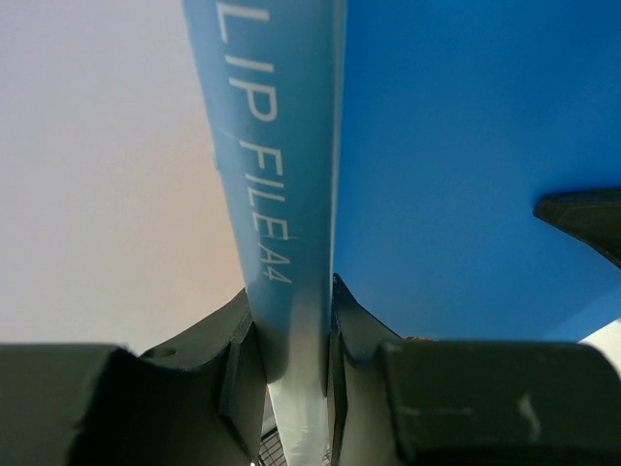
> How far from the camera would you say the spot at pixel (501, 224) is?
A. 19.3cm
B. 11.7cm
A.
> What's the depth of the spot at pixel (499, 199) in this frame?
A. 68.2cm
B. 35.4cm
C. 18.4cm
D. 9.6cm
C.
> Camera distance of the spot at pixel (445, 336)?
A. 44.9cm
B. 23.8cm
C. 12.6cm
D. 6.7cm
B.
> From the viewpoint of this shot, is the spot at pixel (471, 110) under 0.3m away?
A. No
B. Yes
B.
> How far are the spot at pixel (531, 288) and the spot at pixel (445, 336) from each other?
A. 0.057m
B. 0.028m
A.
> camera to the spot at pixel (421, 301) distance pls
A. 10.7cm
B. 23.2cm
B.
